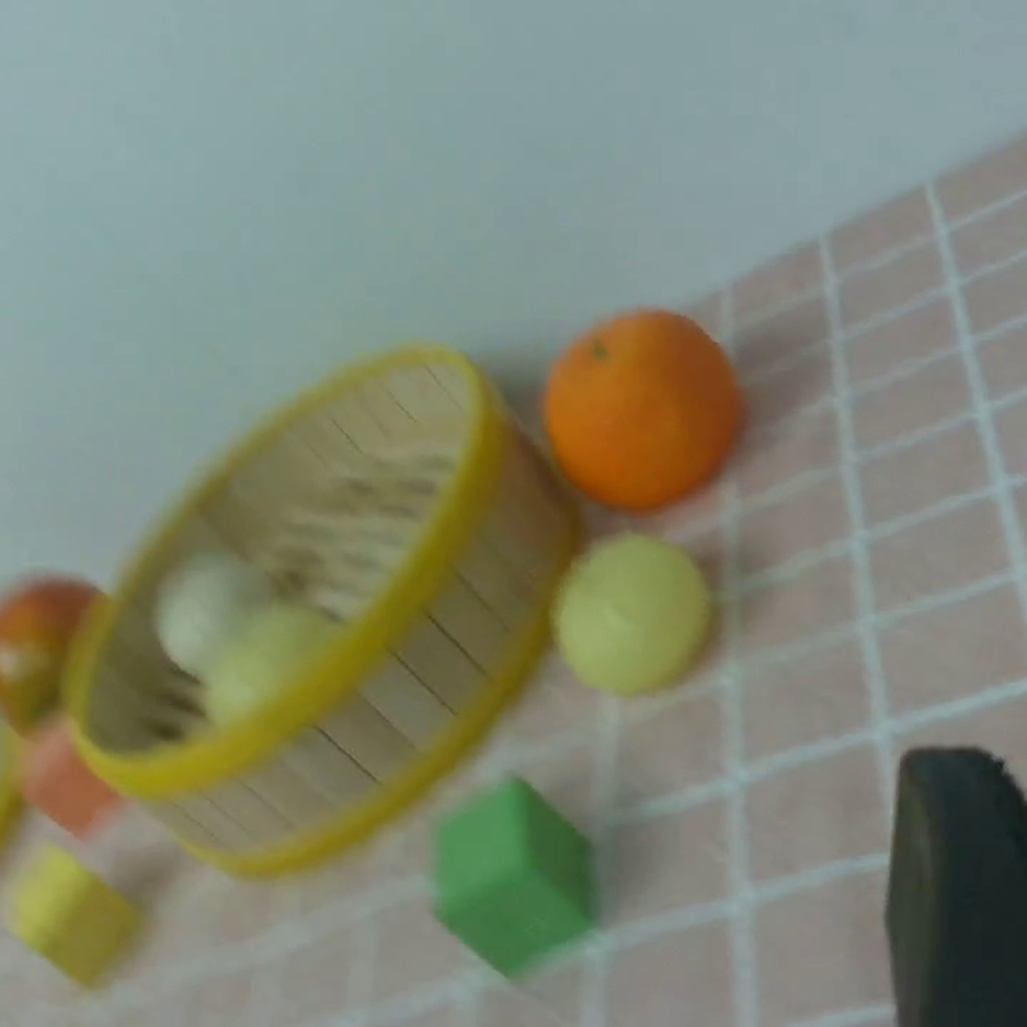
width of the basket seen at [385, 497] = 19.0 cm
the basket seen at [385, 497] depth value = 53.5 cm
